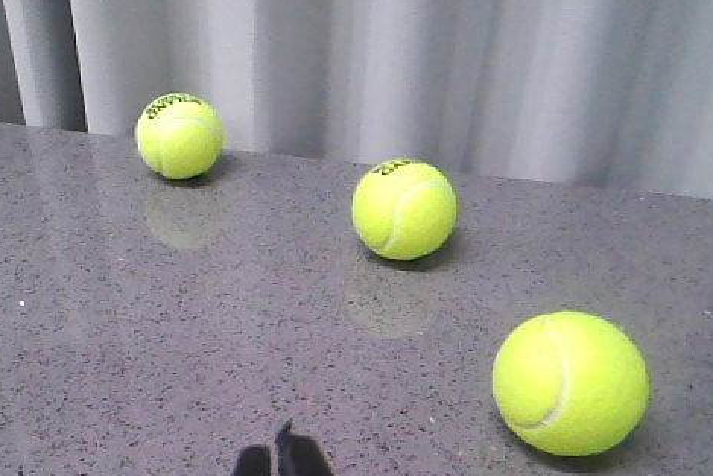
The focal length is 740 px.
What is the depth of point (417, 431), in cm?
36.3
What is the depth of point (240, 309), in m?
0.451
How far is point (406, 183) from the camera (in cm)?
46.7
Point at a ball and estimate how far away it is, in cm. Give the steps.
Location: (569, 374)
Opposite edges: (571, 310), (571, 455)
Size in pixels = 455 - 310 = 145 px
Real size ≈ 6.5 cm
Distance from the camera = focal length · real size / size in pixels = 740 · 6.5 / 145 = 33.2 cm
